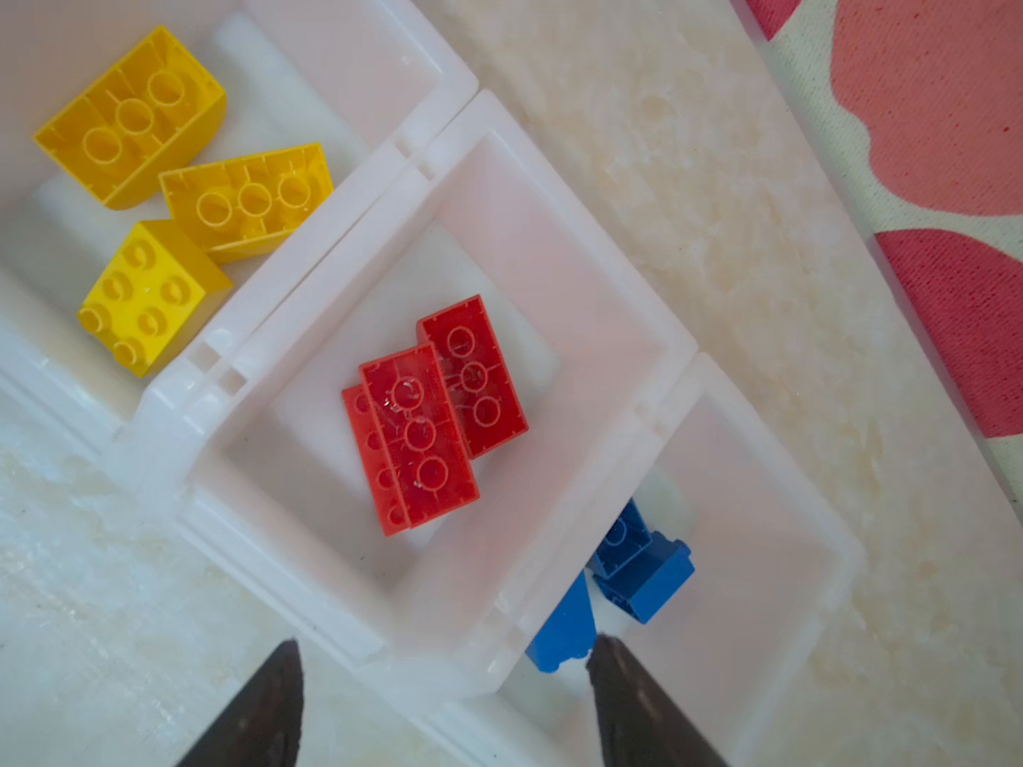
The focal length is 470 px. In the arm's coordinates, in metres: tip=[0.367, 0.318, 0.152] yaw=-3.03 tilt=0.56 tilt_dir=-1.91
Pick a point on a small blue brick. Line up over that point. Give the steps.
Small blue brick: pixel (568, 633)
Spot straight below the gripper: (367, 525)
Gap right in the image ≈ 0.088 m
Gap up in the image ≈ -0.045 m
Image right, in the arm's axes = (cos(yaw), sin(yaw)) = (cos(-3.03), sin(-3.03)) = (-0.994, -0.111)
Image up, in the arm's axes = (-sin(yaw), cos(yaw)) = (0.111, -0.994)
Move = gap right * image right + gap up * image up = 0.088 * (-0.994, -0.111) + (-0.045) * (0.111, -0.994) = (-0.092, 0.035) m
New position = tip + move = (0.367, 0.318) + (-0.092, 0.035) = (0.275, 0.353) m
Length of the move = sqrt((-0.092)^2 + 0.035^2) = 0.098 m
Lined up already (within 0.02 m)? 0.098 >= 0.02, so no
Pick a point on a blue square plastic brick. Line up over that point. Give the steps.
Blue square plastic brick: pixel (623, 543)
Spot straight below the gripper: (367, 525)
Gap right in the image ≈ 0.126 m
Gap up in the image ≈ -0.012 m
Image right, in the arm's axes = (cos(yaw), sin(yaw)) = (cos(-3.03), sin(-3.03)) = (-0.994, -0.111)
Image up, in the arm's axes = (-sin(yaw), cos(yaw)) = (0.111, -0.994)
Move = gap right * image right + gap up * image up = 0.126 * (-0.994, -0.111) + (-0.012) * (0.111, -0.994) = (-0.127, -0.002) m
New position = tip + move = (0.367, 0.318) + (-0.127, -0.002) = (0.240, 0.316) m
Length of the move = sqrt((-0.127)^2 + (-0.002)^2) = 0.127 m
Lined up already (within 0.02 m)? 0.127 >= 0.02, so no
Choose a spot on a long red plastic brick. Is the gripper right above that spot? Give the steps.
Long red plastic brick: pixel (484, 398)
Spot straight below the gripper: (367, 525)
Gap right in the image ≈ 0.051 m
Gap up in the image ≈ 0.057 m
Image right, in the arm's axes = (cos(yaw), sin(yaw)) = (cos(-3.03), sin(-3.03)) = (-0.994, -0.111)
Image up, in the arm's axes = (-sin(yaw), cos(yaw)) = (0.111, -0.994)
Move = gap right * image right + gap up * image up = 0.051 * (-0.994, -0.111) + 0.057 * (0.111, -0.994) = (-0.044, -0.062) m
New position = tip + move = (0.367, 0.318) + (-0.044, -0.062) = (0.323, 0.256) m
Length of the move = sqrt((-0.044)^2 + (-0.062)^2) = 0.076 m
Lined up (within 0.02 m)? 0.076 >= 0.02, so no
